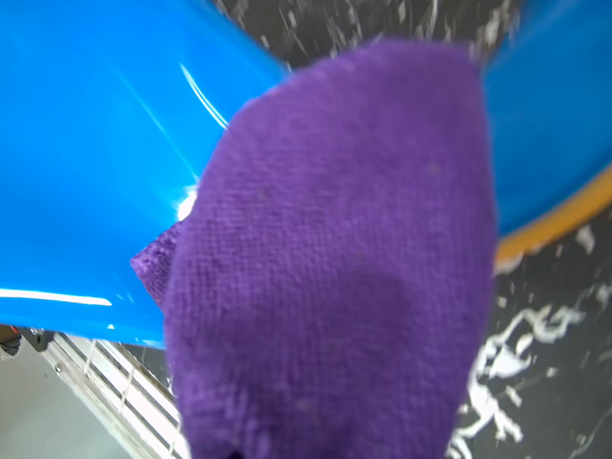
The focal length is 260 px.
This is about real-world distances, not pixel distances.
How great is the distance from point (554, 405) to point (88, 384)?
1.406ft

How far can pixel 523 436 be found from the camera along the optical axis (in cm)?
16.2

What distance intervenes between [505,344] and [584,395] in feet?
0.14

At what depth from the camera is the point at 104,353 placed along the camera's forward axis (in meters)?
0.28

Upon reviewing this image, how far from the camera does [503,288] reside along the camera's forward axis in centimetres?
15.9

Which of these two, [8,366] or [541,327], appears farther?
[8,366]

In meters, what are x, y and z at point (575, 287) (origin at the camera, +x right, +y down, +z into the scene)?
(0.149, 0.030, 0.149)

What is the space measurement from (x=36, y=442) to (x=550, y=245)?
1.987ft

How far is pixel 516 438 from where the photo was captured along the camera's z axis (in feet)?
0.54

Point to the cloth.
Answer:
(335, 238)

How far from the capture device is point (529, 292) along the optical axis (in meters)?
0.16

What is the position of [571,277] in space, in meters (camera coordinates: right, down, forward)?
(0.147, 0.025, 0.150)

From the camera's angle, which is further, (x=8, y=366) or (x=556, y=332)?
(x=8, y=366)

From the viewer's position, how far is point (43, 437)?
1.081ft

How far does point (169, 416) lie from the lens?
0.26 meters

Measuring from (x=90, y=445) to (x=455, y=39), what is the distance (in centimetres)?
51.5

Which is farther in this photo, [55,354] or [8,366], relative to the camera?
[8,366]

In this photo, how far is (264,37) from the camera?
19.5 centimetres
